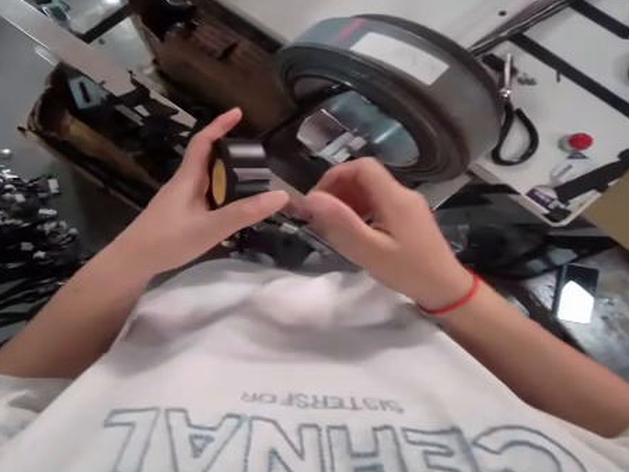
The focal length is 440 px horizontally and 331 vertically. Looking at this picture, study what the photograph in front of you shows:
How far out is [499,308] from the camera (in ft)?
1.02

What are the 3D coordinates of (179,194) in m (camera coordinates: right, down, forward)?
(-0.086, -0.034, 0.271)

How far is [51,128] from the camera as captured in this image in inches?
33.25

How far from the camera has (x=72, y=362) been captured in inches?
11.05

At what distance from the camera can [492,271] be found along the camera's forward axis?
1506 millimetres

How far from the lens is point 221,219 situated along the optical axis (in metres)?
0.26

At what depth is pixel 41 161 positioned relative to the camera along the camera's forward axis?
4.018ft

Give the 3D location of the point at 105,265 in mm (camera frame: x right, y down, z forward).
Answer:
(-131, 25, 266)

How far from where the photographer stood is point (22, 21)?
46.5 cm

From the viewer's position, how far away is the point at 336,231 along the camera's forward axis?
26.6cm

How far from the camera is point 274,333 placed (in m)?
0.31
